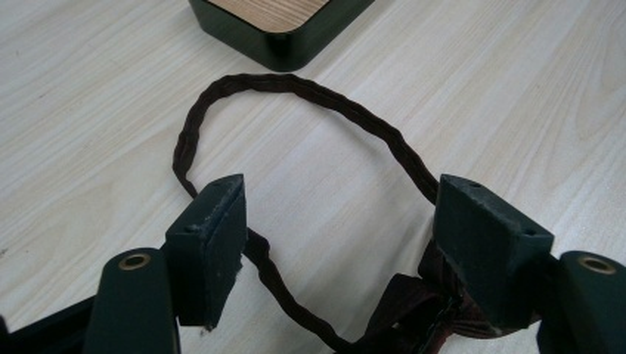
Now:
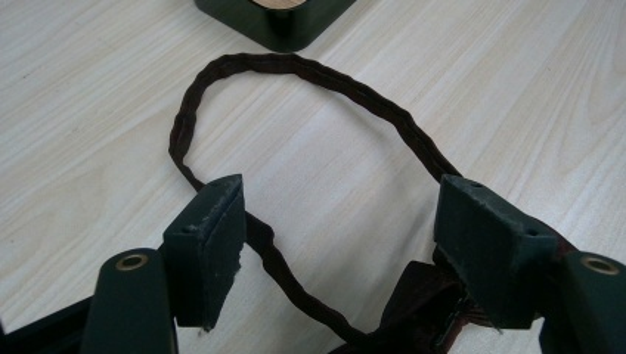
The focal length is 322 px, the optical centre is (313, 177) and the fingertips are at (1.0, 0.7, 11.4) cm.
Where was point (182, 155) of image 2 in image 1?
[185, 170]
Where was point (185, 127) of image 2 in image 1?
[188, 144]
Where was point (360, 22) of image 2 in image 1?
[357, 42]
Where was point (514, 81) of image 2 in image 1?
[504, 98]
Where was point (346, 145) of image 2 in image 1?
[340, 161]
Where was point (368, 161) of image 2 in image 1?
[361, 176]
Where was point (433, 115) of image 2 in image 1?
[424, 132]
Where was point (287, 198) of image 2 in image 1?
[283, 212]
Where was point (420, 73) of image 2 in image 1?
[412, 91]
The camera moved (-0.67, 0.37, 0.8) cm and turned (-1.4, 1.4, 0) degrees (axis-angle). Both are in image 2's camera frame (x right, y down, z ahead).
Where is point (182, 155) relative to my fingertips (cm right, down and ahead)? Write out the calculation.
Match in image 1: (185, 170)
Lens distortion: small
Without the rotation = (185, 170) rotated by (1.4, -1.4, 0) degrees = (176, 162)
Parallax in y = 162 − 155 = 7 px, too small to triangulate
Depth ≈ 16.5 cm
Right of the camera = (x − centre x) × depth / focal length = (182 − 313) × 16.5 / 322 = -6.7 cm
Down from the camera = (y − centre y) × depth / focal length = (155 − 177) × 16.5 / 322 = -1.1 cm
Offset = (right, down, depth) − fingertips = (-6.7, -1.1, 16.5) − (1.0, 0.7, 11.4) = (-7.7, -1.8, 5.1) cm
Between the fingers? no
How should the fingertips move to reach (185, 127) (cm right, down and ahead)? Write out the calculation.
Match in image 1: (188, 144)
Lens distortion: small
Without the rotation = (188, 144) rotated by (1.4, -1.4, 0) degrees = (178, 136)
Parallax in y = 136 − 127 = 9 px, too small to triangulate
Depth ≈ 17.2 cm
Right of the camera = (x − centre x) × depth / focal length = (185 − 313) × 17.2 / 322 = -6.8 cm
Down from the camera = (y − centre y) × depth / focal length = (127 − 177) × 17.2 / 322 = -2.7 cm
Offset = (right, down, depth) − fingertips = (-6.8, -2.7, 17.2) − (1.0, 0.7, 11.4) = (-7.8, -3.4, 5.8) cm
Between the fingers? no
